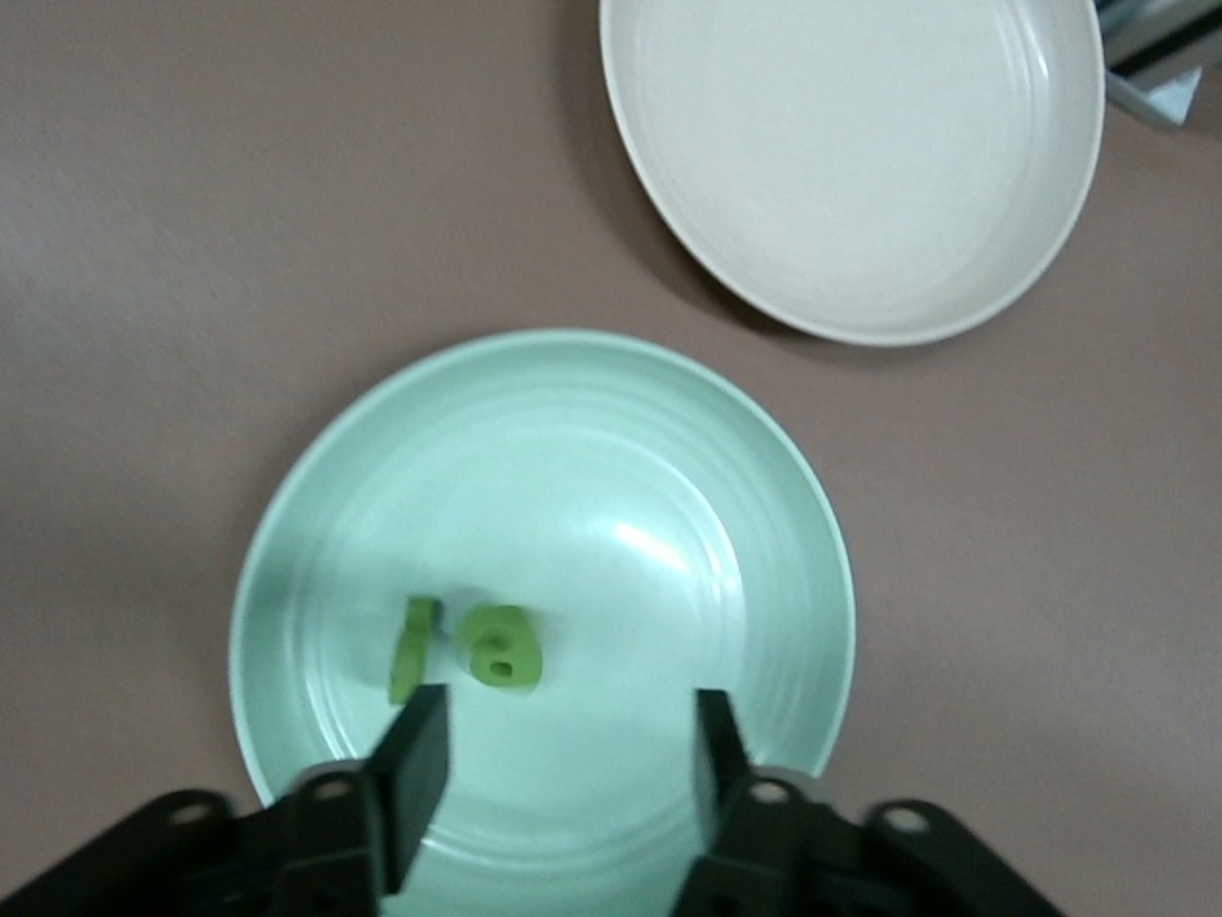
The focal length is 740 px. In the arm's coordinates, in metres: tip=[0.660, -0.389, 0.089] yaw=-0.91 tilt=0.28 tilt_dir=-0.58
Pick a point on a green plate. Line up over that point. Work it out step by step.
Green plate: pixel (583, 478)
Going straight down, the gripper lands at: (530, 671)
Error right in the image: about 0.022 m
Error up in the image: about 0.059 m
Image right, in the arm's axes = (cos(yaw), sin(yaw)) = (cos(-0.91), sin(-0.91)) = (0.614, -0.790)
Image up, in the arm's axes = (-sin(yaw), cos(yaw)) = (0.790, 0.614)
Move = error right * image right + error up * image up = 0.022 * (0.614, -0.790) + 0.059 * (0.790, 0.614) = (0.060, 0.019) m
Target = tip + move = (0.660, -0.389) + (0.060, 0.019) = (0.720, -0.370) m
Distance to move = sqrt(0.060^2 + 0.019^2) = 0.063 m
Already lined up (within 0.02 m)? 0.063 >= 0.02, so no
